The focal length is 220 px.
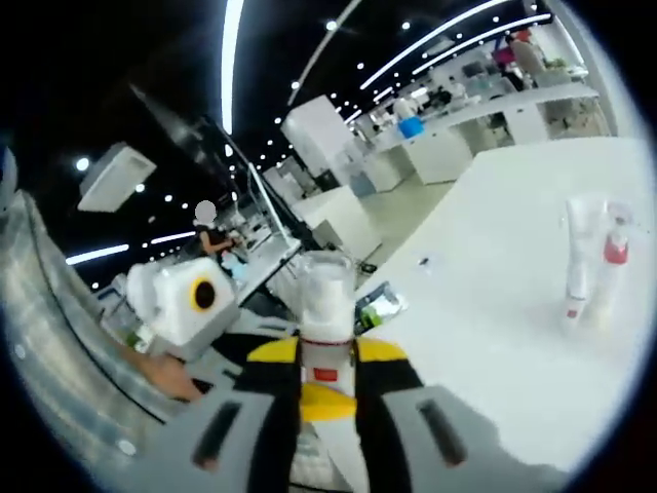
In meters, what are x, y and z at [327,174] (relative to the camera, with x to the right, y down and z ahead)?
(-0.004, -1.531, 4.530)

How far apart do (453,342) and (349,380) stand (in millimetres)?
256

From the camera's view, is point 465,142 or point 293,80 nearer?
point 465,142

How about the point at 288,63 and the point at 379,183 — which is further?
the point at 379,183

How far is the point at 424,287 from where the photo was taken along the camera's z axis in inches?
16.23

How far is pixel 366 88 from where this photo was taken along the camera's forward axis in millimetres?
4625

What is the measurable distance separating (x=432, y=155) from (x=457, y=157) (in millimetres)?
343

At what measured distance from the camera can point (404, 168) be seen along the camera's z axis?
3491 mm

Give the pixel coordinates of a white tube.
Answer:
[577, 253]

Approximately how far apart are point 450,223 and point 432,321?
0.32 meters

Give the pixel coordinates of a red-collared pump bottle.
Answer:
(614, 257)

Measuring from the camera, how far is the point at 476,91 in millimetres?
2974

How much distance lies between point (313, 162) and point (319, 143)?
0.61 metres

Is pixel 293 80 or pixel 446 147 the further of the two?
pixel 293 80

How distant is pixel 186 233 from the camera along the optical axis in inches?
179.31

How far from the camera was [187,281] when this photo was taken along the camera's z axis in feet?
0.43

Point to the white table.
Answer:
(513, 339)

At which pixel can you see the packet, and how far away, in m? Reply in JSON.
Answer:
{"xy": [378, 303], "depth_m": 0.456}

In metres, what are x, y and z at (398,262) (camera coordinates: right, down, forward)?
(0.186, 0.048, 0.543)

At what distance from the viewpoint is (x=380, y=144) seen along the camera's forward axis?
3081 mm

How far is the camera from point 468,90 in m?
3.17
